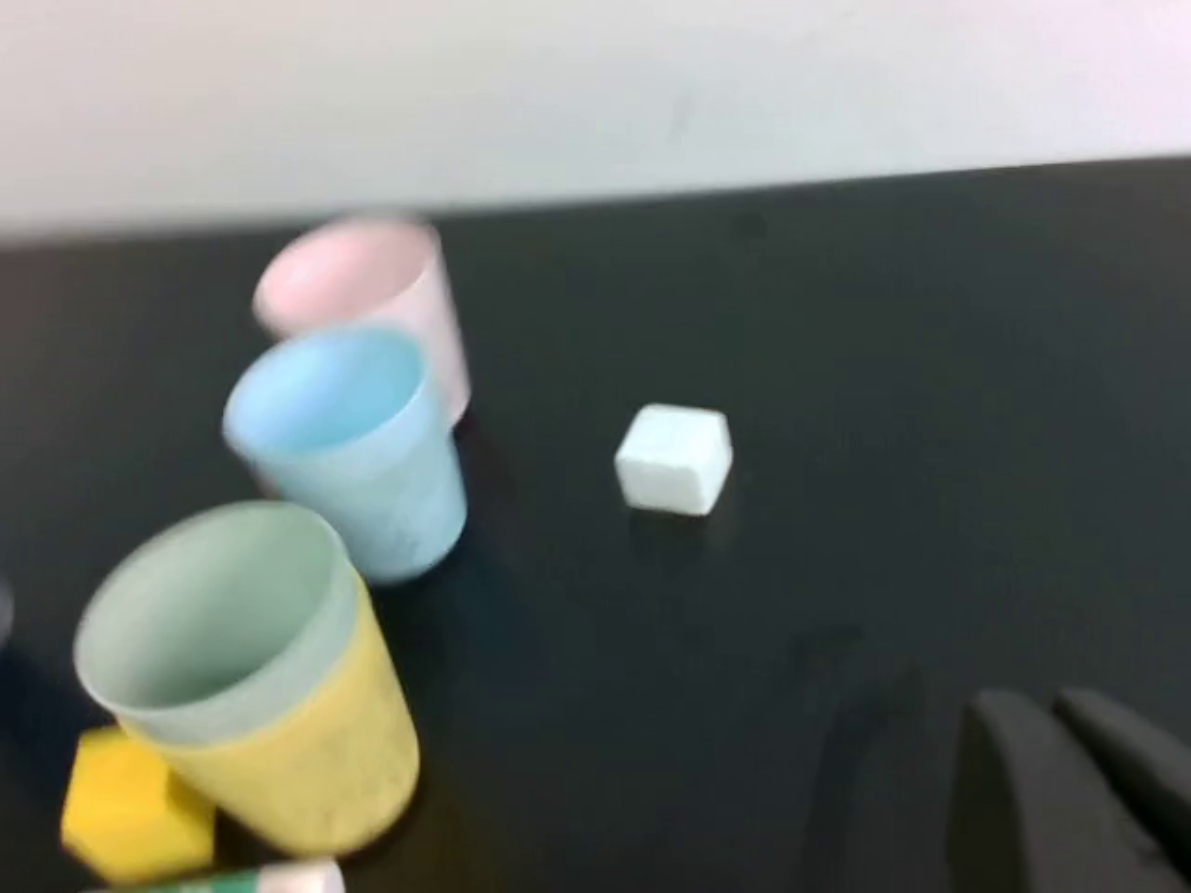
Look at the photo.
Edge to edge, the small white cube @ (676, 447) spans 4.7 centimeters.
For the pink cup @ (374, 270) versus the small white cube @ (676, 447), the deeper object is the pink cup.
